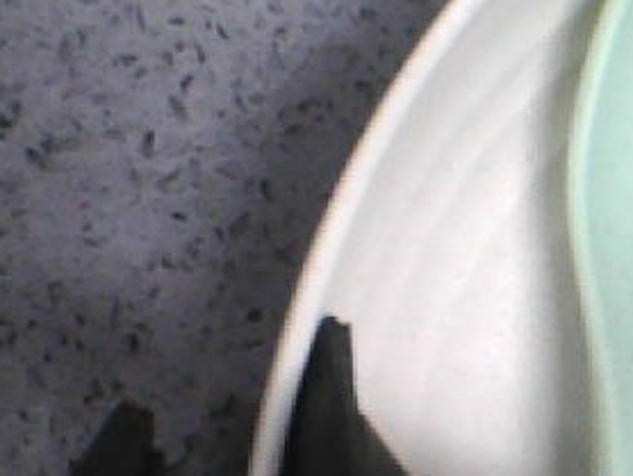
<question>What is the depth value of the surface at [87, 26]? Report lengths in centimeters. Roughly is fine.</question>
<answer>14 centimeters</answer>
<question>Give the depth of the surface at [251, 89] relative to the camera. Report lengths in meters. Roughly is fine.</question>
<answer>0.15 meters</answer>
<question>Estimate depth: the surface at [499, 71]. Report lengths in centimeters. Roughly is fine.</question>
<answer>15 centimeters</answer>
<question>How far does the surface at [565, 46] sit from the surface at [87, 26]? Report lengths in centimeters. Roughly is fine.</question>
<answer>7 centimeters</answer>
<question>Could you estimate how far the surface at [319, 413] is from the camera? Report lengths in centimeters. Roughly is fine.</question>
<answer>11 centimeters</answer>
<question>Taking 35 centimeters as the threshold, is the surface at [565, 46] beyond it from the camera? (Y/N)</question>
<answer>N</answer>
